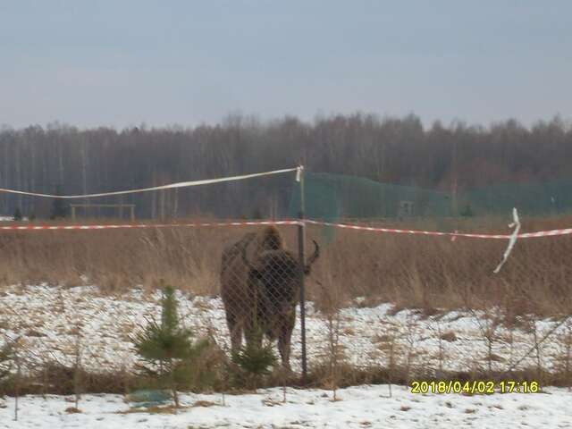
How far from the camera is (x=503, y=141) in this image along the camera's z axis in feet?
244

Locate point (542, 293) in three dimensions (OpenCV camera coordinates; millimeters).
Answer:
(3668, 1129, 24094)

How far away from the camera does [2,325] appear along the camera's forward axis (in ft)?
65.7

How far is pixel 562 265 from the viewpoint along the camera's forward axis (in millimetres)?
25187

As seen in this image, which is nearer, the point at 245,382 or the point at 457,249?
the point at 245,382

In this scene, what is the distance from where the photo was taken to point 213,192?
5109 cm

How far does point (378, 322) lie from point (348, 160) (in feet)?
167

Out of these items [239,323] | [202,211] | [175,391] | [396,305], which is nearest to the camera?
[175,391]

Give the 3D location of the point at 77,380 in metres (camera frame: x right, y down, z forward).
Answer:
(-1.95, 1.55, 15.80)

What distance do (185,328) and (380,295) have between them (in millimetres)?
14600

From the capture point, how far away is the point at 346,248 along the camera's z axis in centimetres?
2956

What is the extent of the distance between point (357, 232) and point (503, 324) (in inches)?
287

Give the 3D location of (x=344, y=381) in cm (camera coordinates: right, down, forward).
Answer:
(60, 172, 1742)

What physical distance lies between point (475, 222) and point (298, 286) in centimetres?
752

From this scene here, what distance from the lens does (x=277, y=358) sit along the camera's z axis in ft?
56.5

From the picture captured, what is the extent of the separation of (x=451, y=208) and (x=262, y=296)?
809cm

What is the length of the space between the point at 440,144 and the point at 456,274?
50976mm

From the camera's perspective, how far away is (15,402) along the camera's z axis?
1523cm

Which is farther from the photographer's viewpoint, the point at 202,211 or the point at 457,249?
the point at 202,211

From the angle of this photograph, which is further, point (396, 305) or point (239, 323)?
point (396, 305)

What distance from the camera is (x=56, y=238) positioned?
3950cm

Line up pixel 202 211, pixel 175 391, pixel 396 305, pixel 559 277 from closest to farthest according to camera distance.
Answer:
1. pixel 175 391
2. pixel 559 277
3. pixel 396 305
4. pixel 202 211

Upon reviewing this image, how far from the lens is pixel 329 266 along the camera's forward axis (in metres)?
28.7
